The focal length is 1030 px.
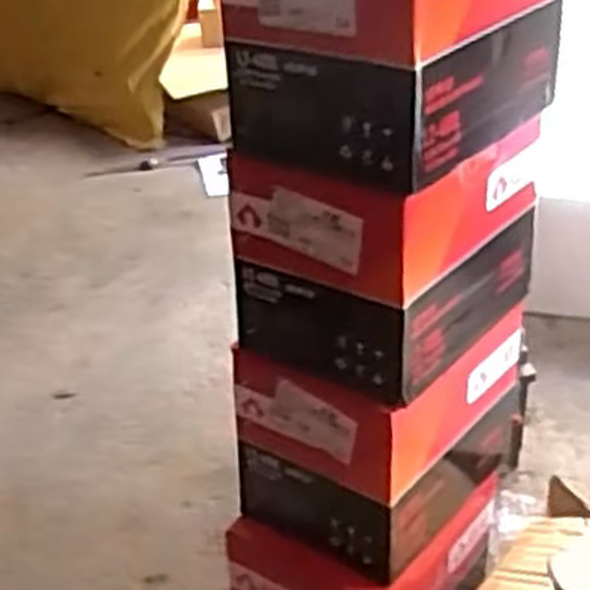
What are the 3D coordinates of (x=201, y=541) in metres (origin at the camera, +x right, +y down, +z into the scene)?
(-0.120, 0.316, 1.315)

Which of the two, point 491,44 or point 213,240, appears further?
point 213,240

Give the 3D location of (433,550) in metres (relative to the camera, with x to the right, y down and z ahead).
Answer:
(0.142, 0.263, 1.075)

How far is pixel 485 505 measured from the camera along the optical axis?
115.3 centimetres

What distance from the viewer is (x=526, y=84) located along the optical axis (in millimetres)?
876

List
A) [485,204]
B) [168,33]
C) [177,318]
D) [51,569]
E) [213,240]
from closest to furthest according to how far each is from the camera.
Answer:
1. [485,204]
2. [51,569]
3. [177,318]
4. [213,240]
5. [168,33]

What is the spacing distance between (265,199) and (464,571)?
1.653ft

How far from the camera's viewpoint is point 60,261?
2.053 m

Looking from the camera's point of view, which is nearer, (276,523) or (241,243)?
(241,243)

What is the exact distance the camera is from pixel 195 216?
84.41 inches

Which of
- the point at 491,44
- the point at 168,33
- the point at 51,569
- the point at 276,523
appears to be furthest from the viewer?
the point at 168,33

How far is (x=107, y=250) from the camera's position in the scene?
2.048 meters

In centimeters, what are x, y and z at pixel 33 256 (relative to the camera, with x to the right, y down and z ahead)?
(-53.5, -7.8, 206.9)

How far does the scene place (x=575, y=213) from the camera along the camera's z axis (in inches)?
62.34

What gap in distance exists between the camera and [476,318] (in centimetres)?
96.7

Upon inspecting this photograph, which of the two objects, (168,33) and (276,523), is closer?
(276,523)

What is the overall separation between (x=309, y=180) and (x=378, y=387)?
189mm

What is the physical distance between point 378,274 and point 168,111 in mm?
1689

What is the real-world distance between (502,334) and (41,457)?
30.42 inches

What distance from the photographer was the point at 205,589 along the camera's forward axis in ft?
4.103

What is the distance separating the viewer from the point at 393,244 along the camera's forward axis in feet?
2.666

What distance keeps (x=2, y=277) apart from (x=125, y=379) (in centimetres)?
42.5

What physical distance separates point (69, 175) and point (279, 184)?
1.566 metres
